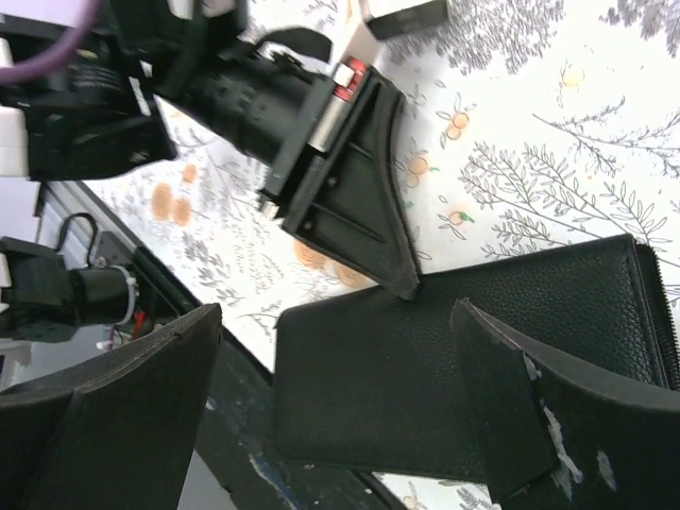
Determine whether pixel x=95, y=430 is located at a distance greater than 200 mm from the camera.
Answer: no
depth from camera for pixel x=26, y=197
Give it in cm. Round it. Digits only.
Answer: 63
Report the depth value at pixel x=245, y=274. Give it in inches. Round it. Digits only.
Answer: 14
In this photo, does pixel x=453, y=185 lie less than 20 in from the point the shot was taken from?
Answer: yes
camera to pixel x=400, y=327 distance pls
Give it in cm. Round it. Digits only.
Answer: 25
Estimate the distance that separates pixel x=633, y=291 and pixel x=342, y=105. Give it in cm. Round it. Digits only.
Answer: 16
